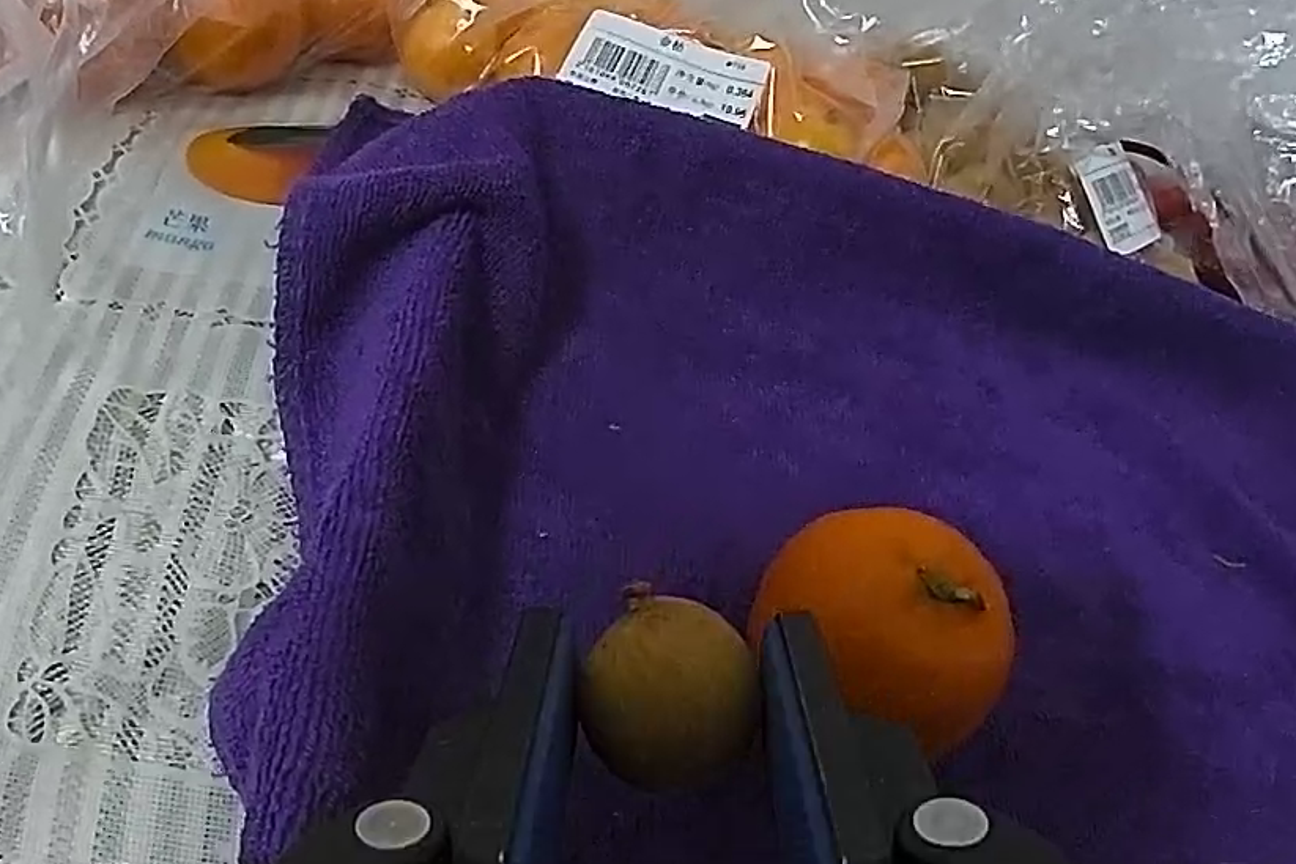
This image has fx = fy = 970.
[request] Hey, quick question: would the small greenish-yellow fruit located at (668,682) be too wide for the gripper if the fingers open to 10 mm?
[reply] yes
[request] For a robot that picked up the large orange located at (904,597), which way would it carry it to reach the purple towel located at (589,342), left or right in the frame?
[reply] left
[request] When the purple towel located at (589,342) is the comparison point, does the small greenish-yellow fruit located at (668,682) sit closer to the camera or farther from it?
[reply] closer
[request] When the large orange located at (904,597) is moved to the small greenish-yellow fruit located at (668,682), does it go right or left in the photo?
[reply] left
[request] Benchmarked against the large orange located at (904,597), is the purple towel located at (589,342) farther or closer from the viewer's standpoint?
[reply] farther
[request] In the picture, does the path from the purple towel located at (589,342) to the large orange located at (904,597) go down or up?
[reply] down
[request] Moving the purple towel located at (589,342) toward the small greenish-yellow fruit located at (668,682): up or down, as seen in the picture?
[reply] down
